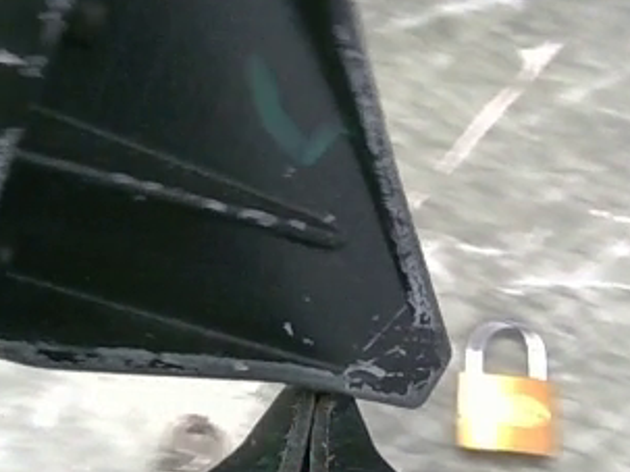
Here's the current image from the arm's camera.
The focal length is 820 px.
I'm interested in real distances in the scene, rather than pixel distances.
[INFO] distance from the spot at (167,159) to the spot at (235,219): 1.3 centimetres.
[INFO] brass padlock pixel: (504,398)
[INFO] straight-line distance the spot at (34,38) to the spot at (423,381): 8.3 centimetres.
